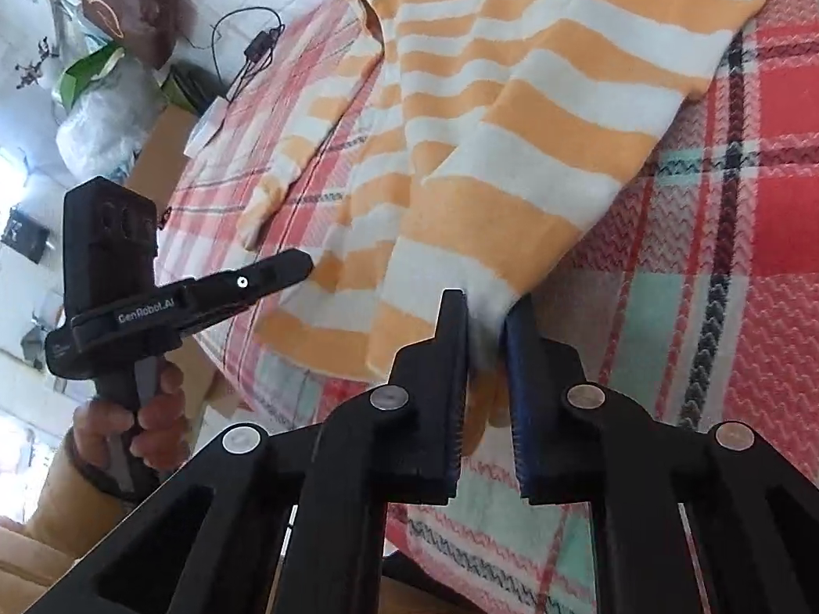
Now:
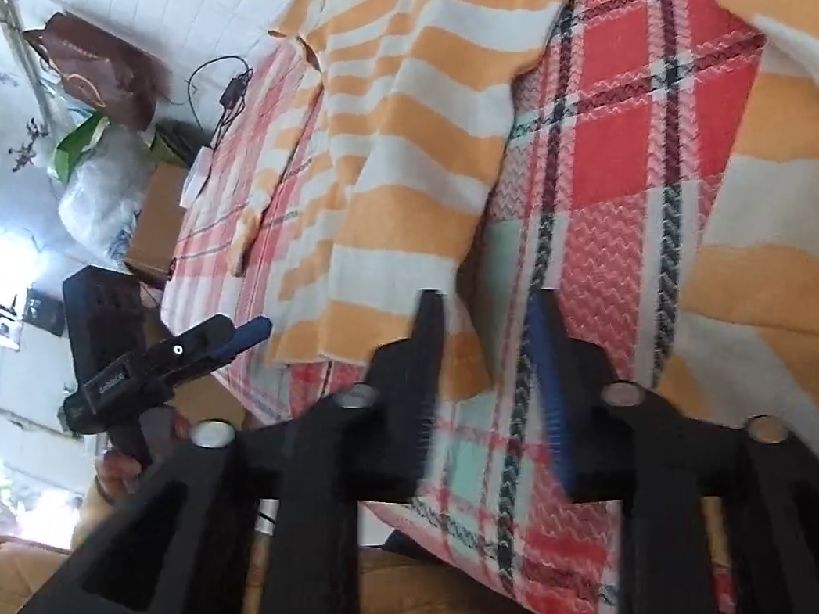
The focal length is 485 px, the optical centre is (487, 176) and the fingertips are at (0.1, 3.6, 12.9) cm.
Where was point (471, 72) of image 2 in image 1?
[618, 83]
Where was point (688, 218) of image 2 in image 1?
out of view
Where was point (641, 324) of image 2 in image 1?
out of view
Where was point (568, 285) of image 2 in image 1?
[746, 362]
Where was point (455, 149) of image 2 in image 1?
[593, 168]
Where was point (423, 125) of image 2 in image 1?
[553, 130]
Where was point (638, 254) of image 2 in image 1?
out of view
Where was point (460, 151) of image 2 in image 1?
[598, 173]
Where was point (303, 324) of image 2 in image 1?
[346, 333]
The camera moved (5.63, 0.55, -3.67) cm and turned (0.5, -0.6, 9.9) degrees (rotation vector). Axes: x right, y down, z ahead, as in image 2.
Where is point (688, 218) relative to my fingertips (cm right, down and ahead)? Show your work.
Match in image 1: out of view, so can't triangulate
Depth by eye ≈ 12.8 cm
Right of the camera ≈ 5.7 cm
Down from the camera ≈ 1.2 cm
Offset = (right, down, depth) - fingertips = (5.7, 1.2, 12.8) - (0.1, 3.6, 12.9) = (5.6, -2.4, -0.1) cm
Would the fingertips close on that exact spot? no
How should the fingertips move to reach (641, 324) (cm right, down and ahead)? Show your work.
Match in image 1: out of view, so can't triangulate
Depth by eye ≈ 12.5 cm
Right of the camera ≈ 4.2 cm
Down from the camera ≈ 4.1 cm
Offset = (right, down, depth) - fingertips = (4.2, 4.1, 12.5) - (0.1, 3.6, 12.9) = (4.1, 0.5, -0.4) cm
Would the fingertips close on that exact spot? maybe
